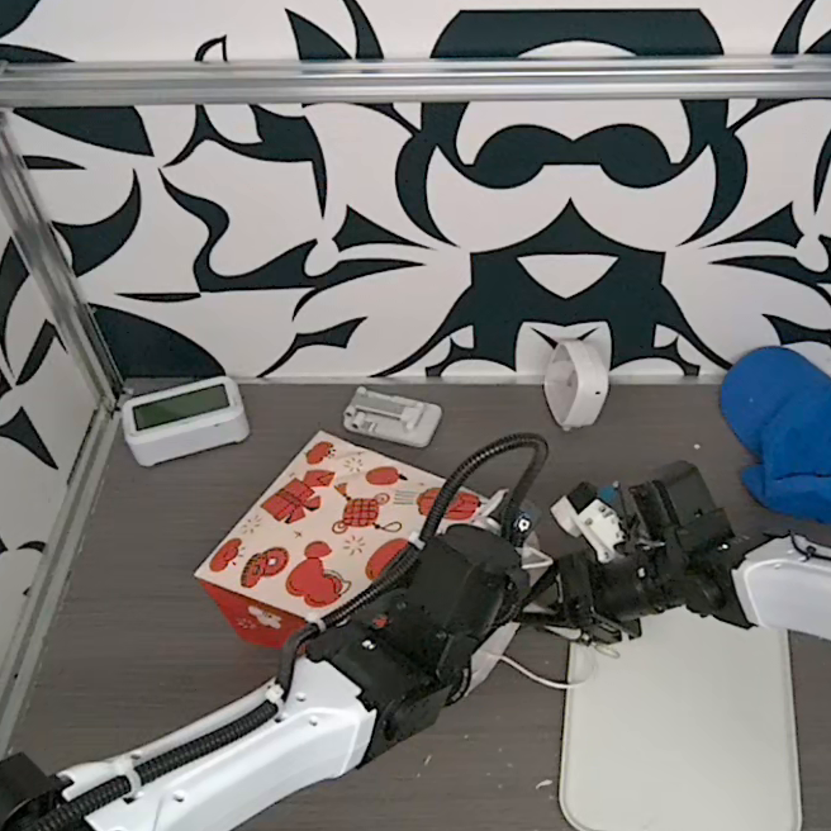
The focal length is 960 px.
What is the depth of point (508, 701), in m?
0.94
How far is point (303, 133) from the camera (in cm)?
102.0
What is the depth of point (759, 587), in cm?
71.2
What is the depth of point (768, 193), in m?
1.08
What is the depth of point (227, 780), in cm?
50.2
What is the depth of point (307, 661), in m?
0.59
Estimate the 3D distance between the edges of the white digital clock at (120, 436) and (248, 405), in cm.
14.9
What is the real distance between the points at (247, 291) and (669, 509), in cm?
62.8
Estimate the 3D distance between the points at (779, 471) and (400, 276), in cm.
49.8
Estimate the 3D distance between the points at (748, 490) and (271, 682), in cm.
69.3
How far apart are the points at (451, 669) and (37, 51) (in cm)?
75.7
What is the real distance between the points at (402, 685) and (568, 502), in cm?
36.5
